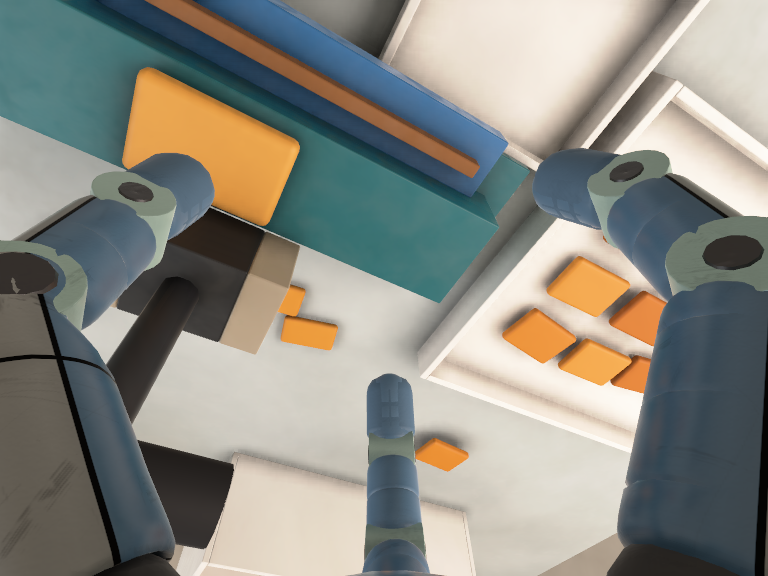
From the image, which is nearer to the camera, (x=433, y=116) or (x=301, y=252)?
(x=433, y=116)

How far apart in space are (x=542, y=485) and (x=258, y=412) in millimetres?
710

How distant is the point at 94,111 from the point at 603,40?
0.52m

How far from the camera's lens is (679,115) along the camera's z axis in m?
0.52

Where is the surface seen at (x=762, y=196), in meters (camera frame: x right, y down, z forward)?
(0.518, -0.125, 0.585)

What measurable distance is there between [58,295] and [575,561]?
291.0 centimetres

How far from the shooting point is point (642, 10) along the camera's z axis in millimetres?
453

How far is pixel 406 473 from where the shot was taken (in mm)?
144

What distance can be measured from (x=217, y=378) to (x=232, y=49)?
59.0 centimetres

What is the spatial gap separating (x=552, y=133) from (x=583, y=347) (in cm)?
36.9

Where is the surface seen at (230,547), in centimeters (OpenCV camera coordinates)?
(-28.9, 48.9, 80.5)

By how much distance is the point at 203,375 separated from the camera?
2.605ft

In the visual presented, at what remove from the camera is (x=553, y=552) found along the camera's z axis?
1.29m

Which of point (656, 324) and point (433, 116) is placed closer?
point (433, 116)

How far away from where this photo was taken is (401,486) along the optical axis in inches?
5.50

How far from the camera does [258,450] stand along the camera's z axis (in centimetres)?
94.2

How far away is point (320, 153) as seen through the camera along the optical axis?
407mm

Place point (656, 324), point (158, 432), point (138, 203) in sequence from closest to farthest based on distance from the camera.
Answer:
1. point (138, 203)
2. point (656, 324)
3. point (158, 432)

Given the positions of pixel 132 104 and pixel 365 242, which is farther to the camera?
pixel 365 242

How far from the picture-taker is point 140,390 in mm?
304

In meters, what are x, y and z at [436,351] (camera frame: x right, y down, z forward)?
(0.086, 0.104, 0.699)

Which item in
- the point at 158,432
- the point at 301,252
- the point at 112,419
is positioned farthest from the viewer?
the point at 158,432

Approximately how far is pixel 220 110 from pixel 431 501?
3.408ft
